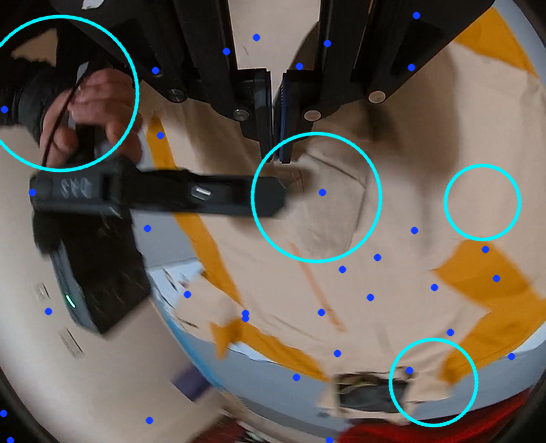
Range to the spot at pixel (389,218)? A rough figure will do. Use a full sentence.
Along the camera's viewing axis, the spot at pixel (389,218) is 180mm out.
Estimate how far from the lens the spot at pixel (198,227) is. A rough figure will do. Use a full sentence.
From the viewpoint of this photo, the spot at pixel (198,227) is 379mm away.
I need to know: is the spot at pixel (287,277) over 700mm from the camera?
nope
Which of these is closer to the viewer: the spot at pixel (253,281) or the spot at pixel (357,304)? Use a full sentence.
Comparing the spot at pixel (253,281) with the spot at pixel (357,304), the nearer to the camera is the spot at pixel (357,304).
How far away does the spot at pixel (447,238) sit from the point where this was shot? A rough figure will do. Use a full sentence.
Looking through the camera, the spot at pixel (447,238) is about 150mm away.
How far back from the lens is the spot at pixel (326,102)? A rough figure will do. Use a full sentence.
Along the camera's viewing axis, the spot at pixel (326,102) is 70mm out.
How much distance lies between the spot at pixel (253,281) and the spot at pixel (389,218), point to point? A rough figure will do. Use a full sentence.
Going straight from the spot at pixel (253,281) to the spot at pixel (389,218) covers 245mm.
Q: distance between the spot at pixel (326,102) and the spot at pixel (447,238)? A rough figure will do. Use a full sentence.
Between the spot at pixel (326,102) and the spot at pixel (447,238), the distance is 179mm.
